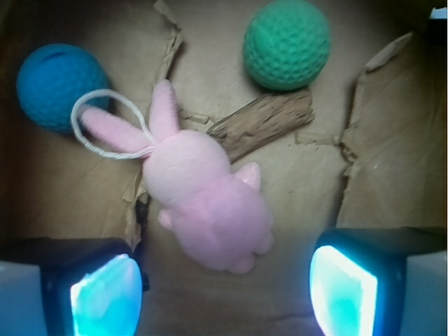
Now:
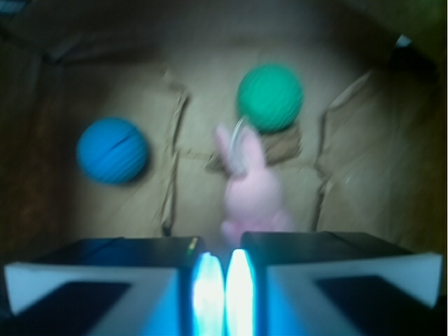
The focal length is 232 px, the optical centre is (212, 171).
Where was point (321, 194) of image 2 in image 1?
[345, 179]
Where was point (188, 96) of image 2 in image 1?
[185, 42]
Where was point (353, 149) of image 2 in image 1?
[386, 127]
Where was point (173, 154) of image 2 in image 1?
hidden
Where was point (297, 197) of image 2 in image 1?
[312, 182]
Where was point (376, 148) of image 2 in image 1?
[412, 130]
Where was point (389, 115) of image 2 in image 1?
[427, 91]
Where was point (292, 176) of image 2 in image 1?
[309, 155]
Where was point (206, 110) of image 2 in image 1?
[206, 61]
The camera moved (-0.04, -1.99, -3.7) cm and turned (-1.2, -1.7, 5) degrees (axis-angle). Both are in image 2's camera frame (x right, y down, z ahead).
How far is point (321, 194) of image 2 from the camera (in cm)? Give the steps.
In image 1: (345, 179)
Lens distortion: small
With the camera's turn undone = (345, 179) rotated by (1.2, 1.7, -5) degrees = (354, 162)
Disparity in x = 354 - 321 = 33 px
Pixels from centre = 354 - 212 = 142 px
Depth = (focal length * move right - pixels from centre * move ahead) / disparity = (232 * (-0.04) - 142 * (-3.7)) / 33 = (-9.28 - (-525.4)) / 33 = 516.12 / 33 = 15.6 cm
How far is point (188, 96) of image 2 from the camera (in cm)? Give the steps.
In image 1: (185, 42)
Lens distortion: small
With the camera's turn undone = (185, 42) rotated by (1.2, 1.7, -5) degrees = (180, 39)
Disparity in y = 39 - 96 = -57 px
Pixels from centre = 39 - 171 = -132 px
Depth = (focal length * move down - pixels from centre * move ahead) / disparity = (232 * (-1.99) - (-132) * (-3.7)) / (-57) = (-461.68 - 488.4) / (-57) = -950.08 / (-57) = 16.7 cm
